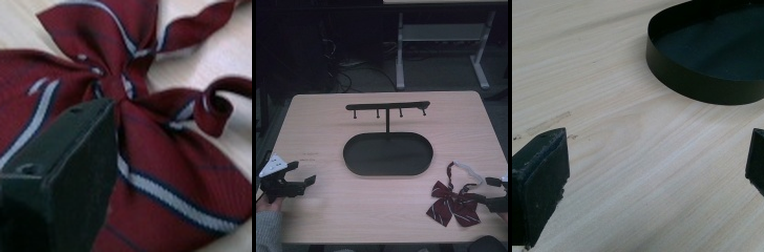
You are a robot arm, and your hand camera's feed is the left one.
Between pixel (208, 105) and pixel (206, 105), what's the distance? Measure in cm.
0.1cm

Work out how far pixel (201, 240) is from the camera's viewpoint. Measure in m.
0.134m

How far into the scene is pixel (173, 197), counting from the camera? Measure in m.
0.139m

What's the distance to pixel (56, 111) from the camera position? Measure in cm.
17.6cm

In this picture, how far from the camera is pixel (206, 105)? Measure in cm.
14.5cm

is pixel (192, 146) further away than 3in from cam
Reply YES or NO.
YES

